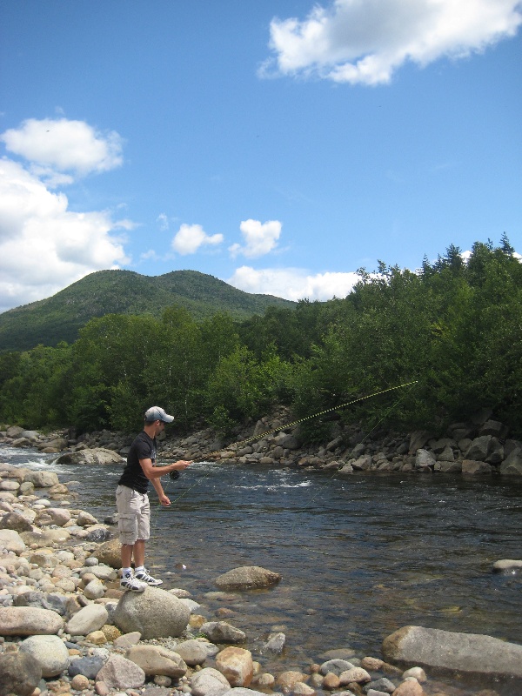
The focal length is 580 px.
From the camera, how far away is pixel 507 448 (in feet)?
71.4

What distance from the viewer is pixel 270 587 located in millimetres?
8375

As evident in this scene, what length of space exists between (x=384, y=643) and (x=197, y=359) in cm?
4374

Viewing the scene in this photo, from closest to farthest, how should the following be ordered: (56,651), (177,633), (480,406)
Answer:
(56,651)
(177,633)
(480,406)

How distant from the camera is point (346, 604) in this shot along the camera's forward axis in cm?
768

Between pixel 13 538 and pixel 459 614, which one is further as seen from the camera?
pixel 13 538

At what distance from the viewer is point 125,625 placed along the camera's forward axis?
6.46 meters

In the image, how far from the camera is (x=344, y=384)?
31312 mm

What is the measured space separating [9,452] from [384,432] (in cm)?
2797

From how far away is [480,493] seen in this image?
53.3 feet

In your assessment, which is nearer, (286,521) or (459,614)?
(459,614)

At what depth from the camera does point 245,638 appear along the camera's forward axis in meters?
6.65

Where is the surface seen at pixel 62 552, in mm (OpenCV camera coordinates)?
(-3483, 3574, 10125)

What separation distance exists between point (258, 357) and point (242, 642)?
56564 millimetres

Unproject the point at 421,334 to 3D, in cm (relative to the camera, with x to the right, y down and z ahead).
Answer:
(805, -68, 2898)

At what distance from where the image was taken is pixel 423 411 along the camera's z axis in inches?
965

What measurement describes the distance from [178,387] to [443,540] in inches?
1497

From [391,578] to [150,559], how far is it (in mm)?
4002

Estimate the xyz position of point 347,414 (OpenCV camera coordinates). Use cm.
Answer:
(442, 340, 2948)

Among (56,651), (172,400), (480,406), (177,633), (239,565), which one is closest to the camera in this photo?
(56,651)

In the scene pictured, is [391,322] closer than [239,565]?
No

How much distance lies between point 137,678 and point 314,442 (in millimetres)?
25099

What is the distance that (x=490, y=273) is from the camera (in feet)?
90.6
